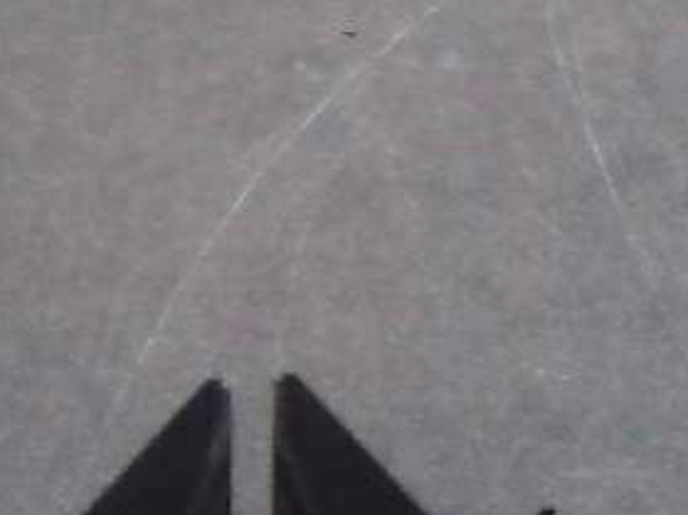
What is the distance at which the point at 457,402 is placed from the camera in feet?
1.002

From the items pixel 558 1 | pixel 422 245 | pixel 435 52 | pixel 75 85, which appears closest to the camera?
pixel 422 245

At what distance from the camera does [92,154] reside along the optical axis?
36.2 centimetres

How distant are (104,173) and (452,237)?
0.115 meters

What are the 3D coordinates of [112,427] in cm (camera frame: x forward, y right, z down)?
(27.5, -5.7, 4.2)

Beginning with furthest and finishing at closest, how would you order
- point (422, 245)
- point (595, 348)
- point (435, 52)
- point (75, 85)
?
point (435, 52), point (75, 85), point (422, 245), point (595, 348)

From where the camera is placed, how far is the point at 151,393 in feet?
0.939

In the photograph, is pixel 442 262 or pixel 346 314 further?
pixel 442 262

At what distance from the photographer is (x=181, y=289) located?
31.9 centimetres

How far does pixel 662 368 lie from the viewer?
335 millimetres

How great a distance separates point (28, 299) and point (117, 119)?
0.099m

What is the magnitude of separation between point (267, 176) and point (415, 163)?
0.057 meters

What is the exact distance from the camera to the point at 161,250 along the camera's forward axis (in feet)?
1.086

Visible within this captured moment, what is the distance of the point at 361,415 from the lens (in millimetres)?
295

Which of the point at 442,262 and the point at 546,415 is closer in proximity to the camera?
the point at 546,415

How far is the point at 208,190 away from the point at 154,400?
9.4 centimetres

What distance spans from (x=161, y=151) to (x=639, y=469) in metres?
0.178

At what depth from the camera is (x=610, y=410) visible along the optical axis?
1.037 ft

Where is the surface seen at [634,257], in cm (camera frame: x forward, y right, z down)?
(37.5, 9.4, -0.1)

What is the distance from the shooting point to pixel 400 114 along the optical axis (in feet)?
1.380

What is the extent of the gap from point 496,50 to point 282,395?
0.383 metres

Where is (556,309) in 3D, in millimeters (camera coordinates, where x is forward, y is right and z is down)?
(346, 64, 15)

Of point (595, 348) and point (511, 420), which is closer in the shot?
point (511, 420)
